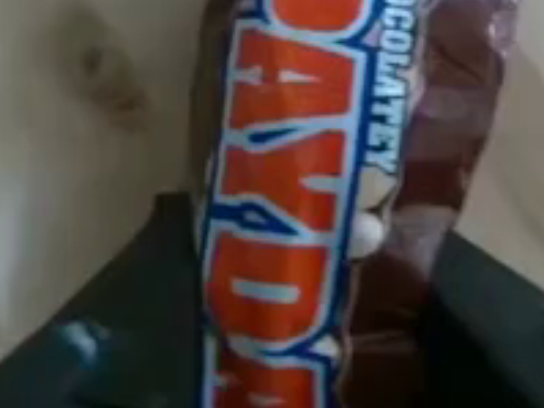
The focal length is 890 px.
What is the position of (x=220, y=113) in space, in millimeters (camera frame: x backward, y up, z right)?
(-78, 8, -5)

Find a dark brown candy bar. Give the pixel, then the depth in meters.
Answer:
(337, 124), 0.077 meters

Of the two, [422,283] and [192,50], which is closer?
[422,283]

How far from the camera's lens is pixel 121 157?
0.357 ft

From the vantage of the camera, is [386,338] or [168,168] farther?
[168,168]

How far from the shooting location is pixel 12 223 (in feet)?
0.356

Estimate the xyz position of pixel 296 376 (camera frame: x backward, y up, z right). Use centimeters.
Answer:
(-8.1, -1.5, 0.2)

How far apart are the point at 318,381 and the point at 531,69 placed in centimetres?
5.3

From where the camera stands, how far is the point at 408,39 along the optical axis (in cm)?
7.7

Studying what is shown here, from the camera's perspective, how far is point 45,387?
6.3 centimetres

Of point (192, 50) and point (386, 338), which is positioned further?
point (192, 50)

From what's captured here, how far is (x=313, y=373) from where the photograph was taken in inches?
3.21

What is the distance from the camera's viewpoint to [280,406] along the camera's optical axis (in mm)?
82

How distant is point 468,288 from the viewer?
3.22 inches

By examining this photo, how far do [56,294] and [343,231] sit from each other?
46mm

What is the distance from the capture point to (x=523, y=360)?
0.228 feet
